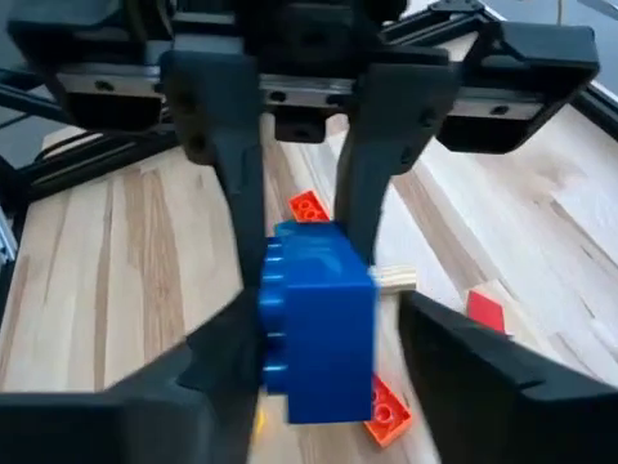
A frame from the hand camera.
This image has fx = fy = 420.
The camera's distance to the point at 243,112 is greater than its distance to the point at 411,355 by 3.0 centimeters.
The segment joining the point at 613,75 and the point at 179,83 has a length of 206.9 centimeters.
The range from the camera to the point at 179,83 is 12.3 centimeters.
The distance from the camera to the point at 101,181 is 62.2 centimeters.
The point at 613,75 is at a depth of 167.6 centimeters.
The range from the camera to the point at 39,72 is 13.2 centimeters.
